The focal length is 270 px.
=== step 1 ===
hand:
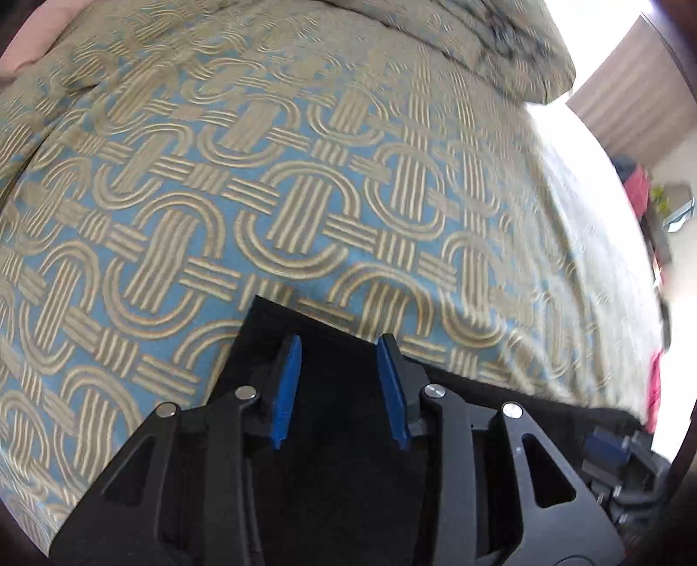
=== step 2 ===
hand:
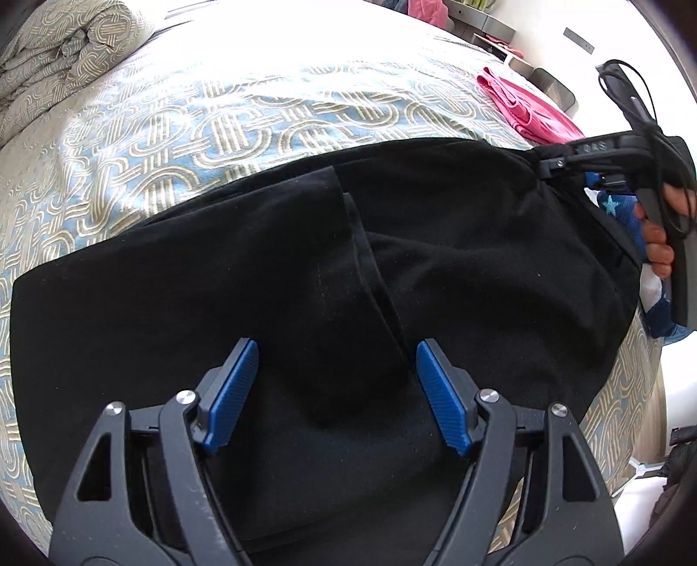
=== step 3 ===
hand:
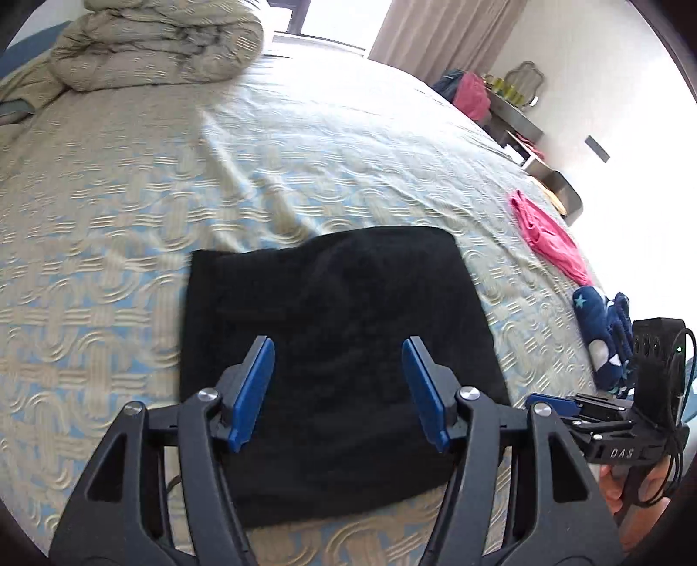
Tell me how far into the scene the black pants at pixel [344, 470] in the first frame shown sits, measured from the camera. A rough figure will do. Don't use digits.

Ten centimetres

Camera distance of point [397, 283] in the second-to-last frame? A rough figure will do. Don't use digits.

Fourteen centimetres

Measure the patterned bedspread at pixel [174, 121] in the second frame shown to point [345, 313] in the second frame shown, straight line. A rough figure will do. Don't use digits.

Twenty-five centimetres

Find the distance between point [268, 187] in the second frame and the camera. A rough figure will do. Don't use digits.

Fourteen centimetres

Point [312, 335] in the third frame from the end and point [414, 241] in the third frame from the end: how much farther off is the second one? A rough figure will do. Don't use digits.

Five centimetres

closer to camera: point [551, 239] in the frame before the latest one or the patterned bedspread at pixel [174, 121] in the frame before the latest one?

Point [551, 239] in the frame before the latest one

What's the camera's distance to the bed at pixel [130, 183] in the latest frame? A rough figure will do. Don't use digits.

Twenty-five centimetres

